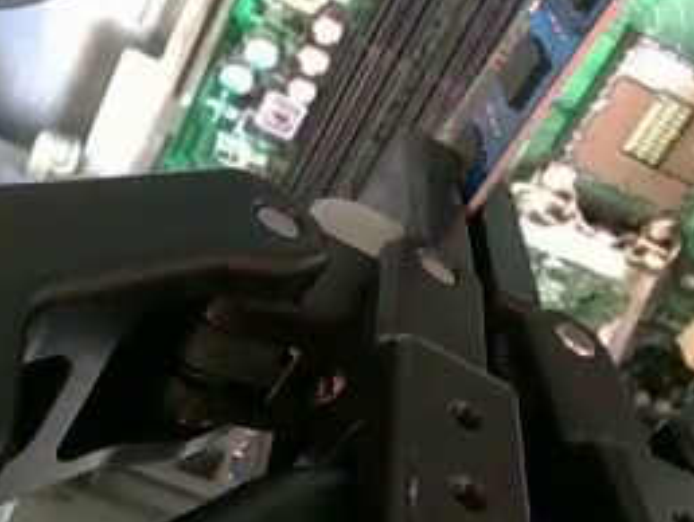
Question: Which is the more distant of pixel column 391, row 114 and pixel column 326, row 375?
Answer: Pixel column 391, row 114

Question: Depth to pixel column 528, row 200, please. Roughly is fine. Write numbers in words.
Answer: Thirty centimetres

Question: Which has the larger depth value, pixel column 684, row 300 or pixel column 509, row 278?
Answer: Pixel column 684, row 300

Question: I need to know: is pixel column 324, row 439 nearer the camera than pixel column 114, row 114 is? (Y/N)
Answer: Y

Question: how far pixel column 528, row 200 from pixel column 326, row 375
Roughly is fine. Write numbers in words.
Answer: Twenty centimetres

Question: What's the 3D distance pixel column 509, row 278 to pixel column 684, row 300? Roughly is fine. Write numbers in words.
Answer: Twenty centimetres

